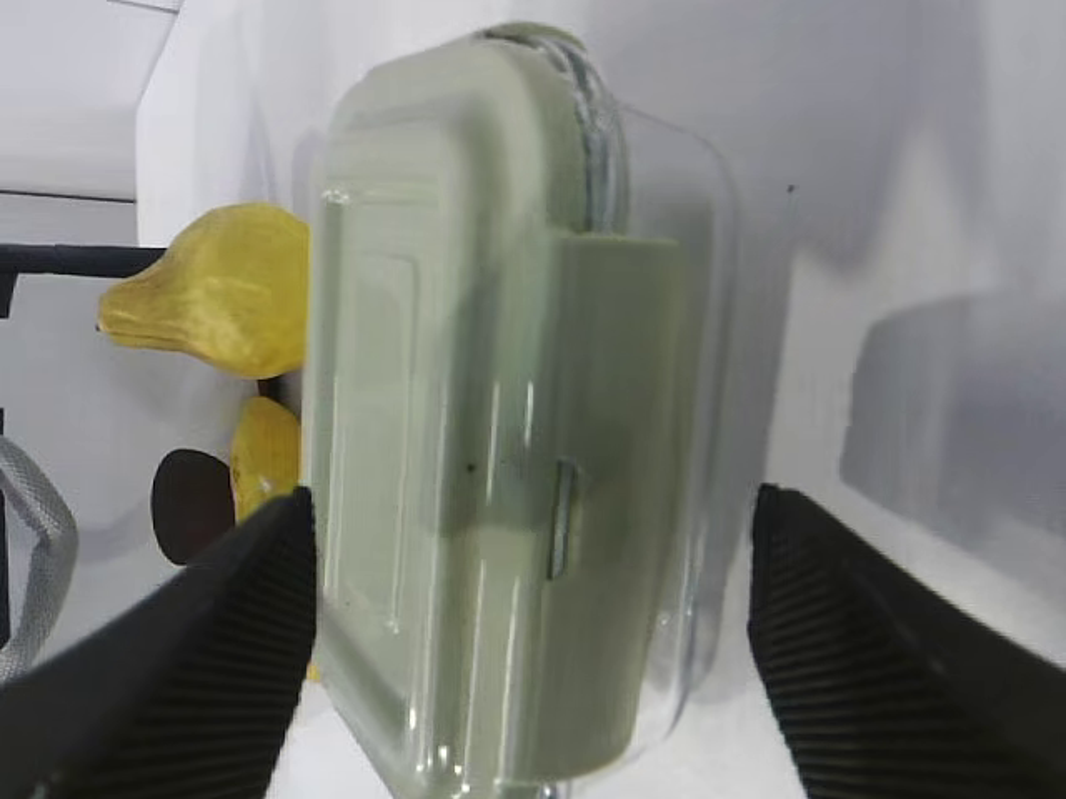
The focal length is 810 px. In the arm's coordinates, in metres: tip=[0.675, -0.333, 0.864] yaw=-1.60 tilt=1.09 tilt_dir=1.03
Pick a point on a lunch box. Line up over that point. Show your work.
Lunch box: pixel (500, 435)
Where the gripper would land: (539, 539)
Offset right in the image ≈ -0.004 m
Offset up in the image ≈ 0.016 m
Image right, in the arm's axes = (cos(yaw), sin(yaw)) = (cos(-1.60), sin(-1.60)) = (-0.029, -1.000)
Image up, in the arm's axes = (-sin(yaw), cos(yaw)) = (1.000, -0.029)
Move = offset right × image right + offset up × image up = -0.004 × (-0.029, -1.000) + 0.016 × (1.000, -0.029) = (0.016, 0.004) m
New position = tip + move = (0.675, -0.333) + (0.016, 0.004) = (0.691, -0.329) m
Length of the move = √(0.016² + 0.004²) = 0.016 m
Already lined up (within 0.02 m)? 0.016 < 0.02, so yes
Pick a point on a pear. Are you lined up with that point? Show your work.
Pear: pixel (217, 307)
Where the gripper would land: (539, 539)
Offset right in the image ≈ -0.237 m
Offset up in the image ≈ 0.054 m
Image right, in the arm's axes = (cos(yaw), sin(yaw)) = (cos(-1.60), sin(-1.60)) = (-0.029, -1.000)
Image up, in the arm's axes = (-sin(yaw), cos(yaw)) = (1.000, -0.029)
Move = offset right × image right + offset up × image up = -0.237 × (-0.029, -1.000) + 0.054 × (1.000, -0.029) = (0.061, 0.235) m
New position = tip + move = (0.675, -0.333) + (0.061, 0.235) = (0.736, -0.098) m
Length of the move = √(0.061² + 0.235²) = 0.243 m
Lined up (within 0.02 m)? 0.243 ≥ 0.02, so no
